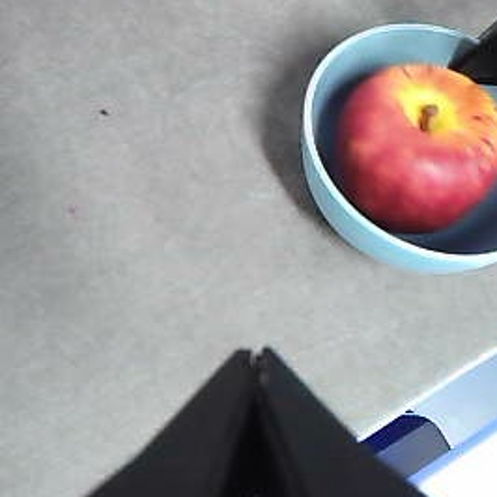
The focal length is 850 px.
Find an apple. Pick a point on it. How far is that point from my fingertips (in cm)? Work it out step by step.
Where the fingertips would meet: pixel (260, 408), depth ≈ 12.3 cm
Apple: pixel (419, 127), depth ≈ 35.8 cm
Forward = object depth − fingertip depth = 35.8 − 12.3 = 23.5 cm
Right of the fingertips ≈ 6.9 cm
Down from the fingertips ≈ -6.2 cm
Total distance = √(forward² + right² + down²) = √(23.5² + 6.9² + (-6.2)²) = 25.3 cm
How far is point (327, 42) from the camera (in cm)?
43.8
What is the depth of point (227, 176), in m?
0.399
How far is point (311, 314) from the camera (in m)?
0.389
